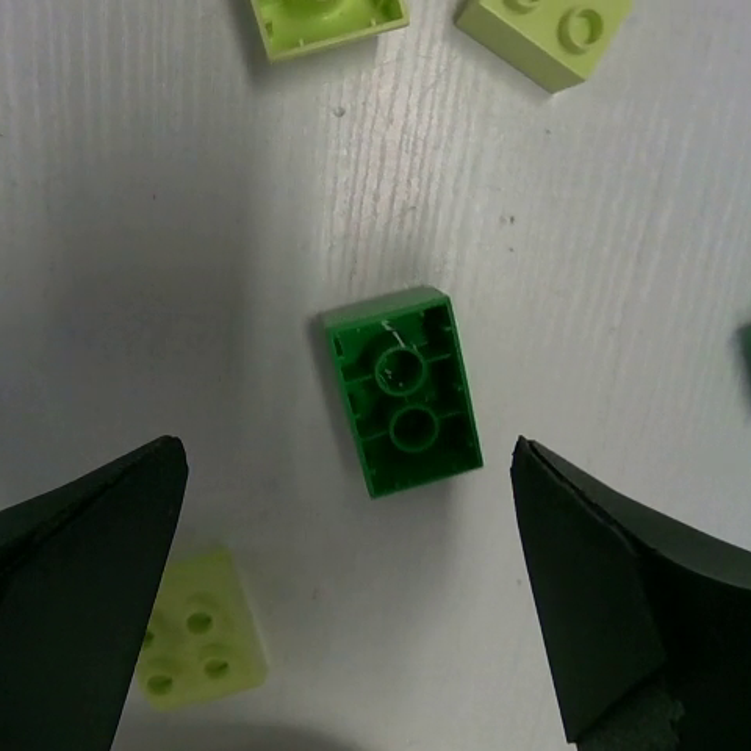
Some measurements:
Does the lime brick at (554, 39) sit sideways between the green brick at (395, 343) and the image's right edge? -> yes
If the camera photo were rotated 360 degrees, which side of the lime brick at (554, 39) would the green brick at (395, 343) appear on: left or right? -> left
